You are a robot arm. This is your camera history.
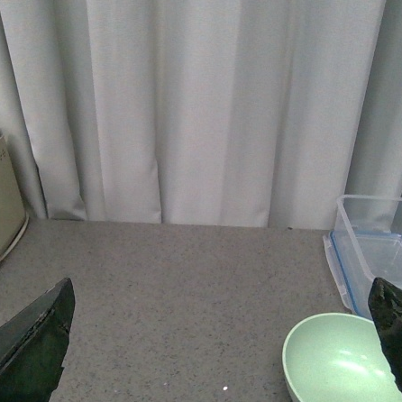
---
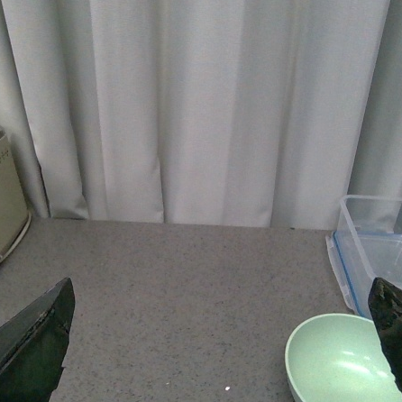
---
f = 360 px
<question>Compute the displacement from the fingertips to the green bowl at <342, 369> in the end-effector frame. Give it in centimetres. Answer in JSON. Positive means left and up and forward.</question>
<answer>{"left_cm": -16.4, "up_cm": -27.9, "forward_cm": 17.3}</answer>
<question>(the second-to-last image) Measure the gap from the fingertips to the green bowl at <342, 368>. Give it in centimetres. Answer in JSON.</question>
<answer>{"estimate_cm": 36.9}</answer>
